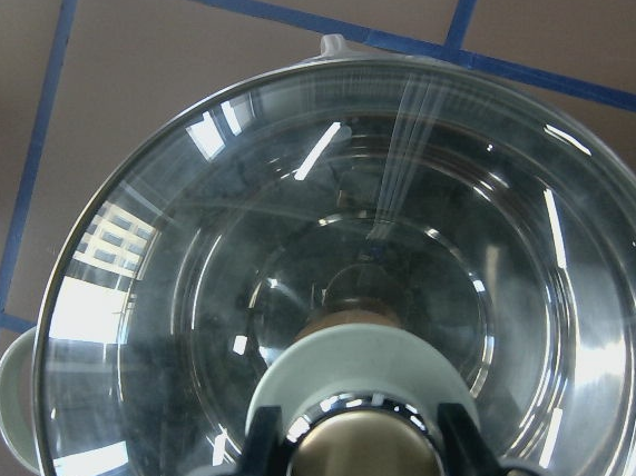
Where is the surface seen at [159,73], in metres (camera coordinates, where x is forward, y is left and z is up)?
(0.327, 0.100, 0.104)

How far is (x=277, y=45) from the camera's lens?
31.8 cm

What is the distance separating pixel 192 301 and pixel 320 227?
0.068 meters

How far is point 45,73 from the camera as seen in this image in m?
0.336

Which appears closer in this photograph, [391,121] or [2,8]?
[391,121]

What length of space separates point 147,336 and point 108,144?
16.2 cm

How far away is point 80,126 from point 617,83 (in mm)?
330

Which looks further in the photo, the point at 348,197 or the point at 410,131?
the point at 348,197

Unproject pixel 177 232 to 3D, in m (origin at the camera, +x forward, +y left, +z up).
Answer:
(0.218, 0.059, 0.002)

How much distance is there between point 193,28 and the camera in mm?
324

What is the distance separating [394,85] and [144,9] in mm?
212

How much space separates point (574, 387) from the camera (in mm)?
214

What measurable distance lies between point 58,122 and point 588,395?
1.106ft

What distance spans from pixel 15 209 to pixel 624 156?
0.383m

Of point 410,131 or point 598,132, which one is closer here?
point 410,131

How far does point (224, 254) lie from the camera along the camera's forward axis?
235mm

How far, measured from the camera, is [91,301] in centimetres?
20.1

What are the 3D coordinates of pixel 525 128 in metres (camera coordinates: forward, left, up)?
(0.189, -0.076, 0.040)

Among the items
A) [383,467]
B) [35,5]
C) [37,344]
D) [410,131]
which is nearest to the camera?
[383,467]

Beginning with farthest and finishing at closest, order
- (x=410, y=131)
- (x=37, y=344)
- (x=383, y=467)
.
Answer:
(x=410, y=131) > (x=37, y=344) > (x=383, y=467)

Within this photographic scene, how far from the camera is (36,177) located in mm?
339

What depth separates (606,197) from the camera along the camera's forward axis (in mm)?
184

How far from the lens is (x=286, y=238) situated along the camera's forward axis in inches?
9.45
